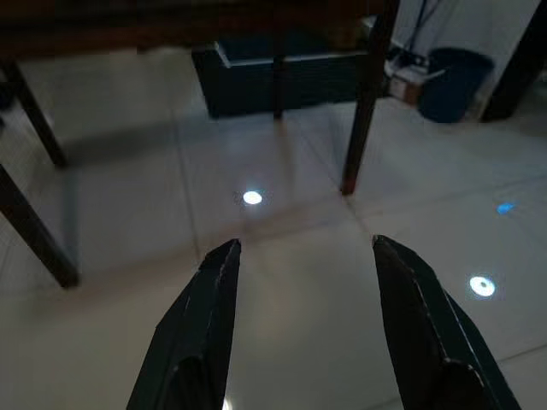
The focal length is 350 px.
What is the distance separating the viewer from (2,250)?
39.97 inches

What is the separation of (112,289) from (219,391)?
3.207ft

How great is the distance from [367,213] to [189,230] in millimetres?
586

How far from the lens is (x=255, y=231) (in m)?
1.10

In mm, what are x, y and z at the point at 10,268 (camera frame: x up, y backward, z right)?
(-187, -976, -750)

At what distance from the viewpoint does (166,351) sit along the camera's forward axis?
0.07 m

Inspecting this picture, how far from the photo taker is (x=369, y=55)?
0.90 meters

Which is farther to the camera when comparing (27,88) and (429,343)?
(27,88)

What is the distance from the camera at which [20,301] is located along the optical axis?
913mm

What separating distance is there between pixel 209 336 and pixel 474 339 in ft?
0.18

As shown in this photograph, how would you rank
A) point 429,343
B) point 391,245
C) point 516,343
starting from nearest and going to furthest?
point 429,343 < point 391,245 < point 516,343

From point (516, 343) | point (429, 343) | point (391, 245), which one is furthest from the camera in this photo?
point (516, 343)

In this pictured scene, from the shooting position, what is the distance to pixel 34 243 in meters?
0.82

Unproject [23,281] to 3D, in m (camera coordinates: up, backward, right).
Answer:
(-0.218, -0.952, -0.696)

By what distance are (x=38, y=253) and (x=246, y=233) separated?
1.797ft

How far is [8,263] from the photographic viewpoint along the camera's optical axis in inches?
38.85

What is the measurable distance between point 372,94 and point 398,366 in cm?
96.6

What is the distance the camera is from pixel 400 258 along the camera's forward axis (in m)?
0.09

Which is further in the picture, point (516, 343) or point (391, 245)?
point (516, 343)

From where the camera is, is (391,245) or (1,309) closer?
(391,245)

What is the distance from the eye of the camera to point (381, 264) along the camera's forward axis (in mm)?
104

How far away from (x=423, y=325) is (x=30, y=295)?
111.7 cm

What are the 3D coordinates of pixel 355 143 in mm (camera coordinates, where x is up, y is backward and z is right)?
(183, -1069, 243)
